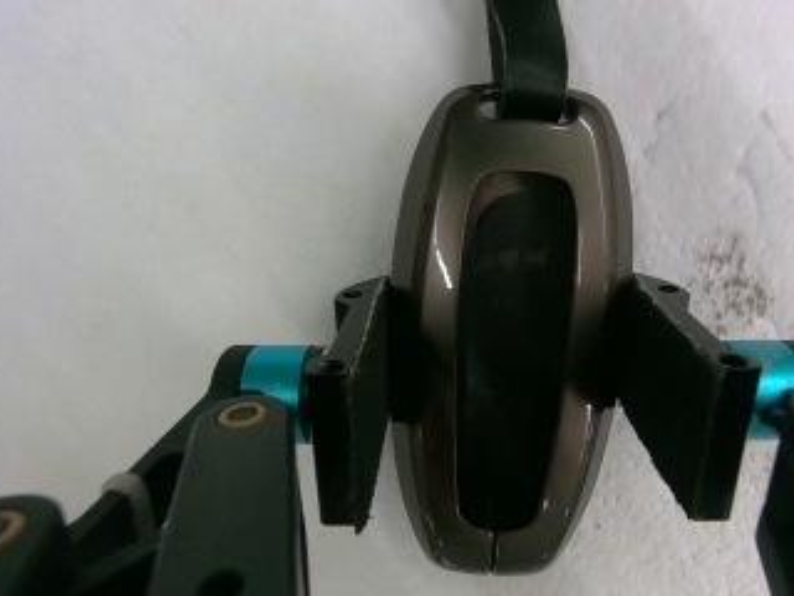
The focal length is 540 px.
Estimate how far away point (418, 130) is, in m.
0.10
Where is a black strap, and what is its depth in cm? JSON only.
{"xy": [524, 43], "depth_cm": 7.6}
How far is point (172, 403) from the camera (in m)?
0.11
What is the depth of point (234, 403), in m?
0.07
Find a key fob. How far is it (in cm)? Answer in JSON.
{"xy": [499, 336], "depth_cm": 8.0}
